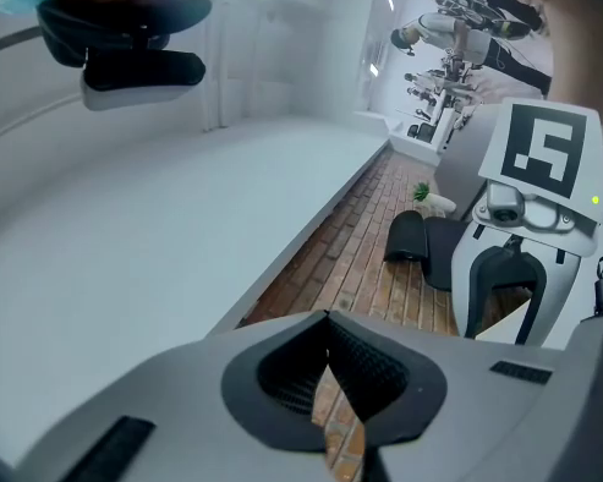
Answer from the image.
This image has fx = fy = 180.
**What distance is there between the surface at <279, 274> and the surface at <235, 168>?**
approx. 60.8 centimetres

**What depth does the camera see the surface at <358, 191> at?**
approx. 113.3 centimetres

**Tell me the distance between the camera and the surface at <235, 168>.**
approx. 88.8 centimetres

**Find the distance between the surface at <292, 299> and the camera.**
approx. 57.5 centimetres

